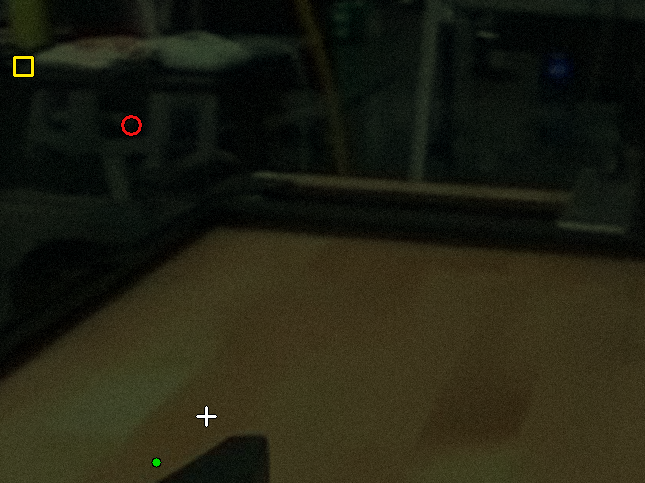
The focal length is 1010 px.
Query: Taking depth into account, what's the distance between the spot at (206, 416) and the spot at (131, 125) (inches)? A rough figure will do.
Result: 114 inches
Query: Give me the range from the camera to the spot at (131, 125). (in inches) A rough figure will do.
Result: 131 inches
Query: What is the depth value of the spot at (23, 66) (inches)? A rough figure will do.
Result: 99 inches
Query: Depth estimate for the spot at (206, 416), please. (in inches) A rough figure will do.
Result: 21 inches
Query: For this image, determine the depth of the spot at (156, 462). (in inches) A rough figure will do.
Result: 19 inches
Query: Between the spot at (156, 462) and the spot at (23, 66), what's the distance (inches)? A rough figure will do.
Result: 87 inches
